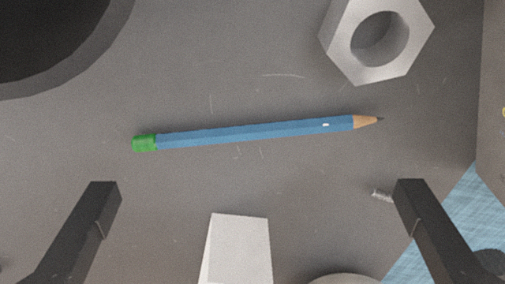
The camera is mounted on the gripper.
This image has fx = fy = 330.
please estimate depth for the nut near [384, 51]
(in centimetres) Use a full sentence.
The nut near [384, 51] appears at a camera distance of 12.7 centimetres.
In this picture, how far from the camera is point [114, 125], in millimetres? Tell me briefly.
Point [114, 125] is at a depth of 154 millimetres.
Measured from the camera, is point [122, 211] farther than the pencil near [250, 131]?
yes
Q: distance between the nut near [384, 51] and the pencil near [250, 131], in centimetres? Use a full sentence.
In the real scene, the nut near [384, 51] and the pencil near [250, 131] are separated by 6.4 centimetres, point to point.
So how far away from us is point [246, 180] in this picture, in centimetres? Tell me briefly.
Point [246, 180] has a depth from the camera of 17.9 centimetres.
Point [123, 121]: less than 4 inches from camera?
no
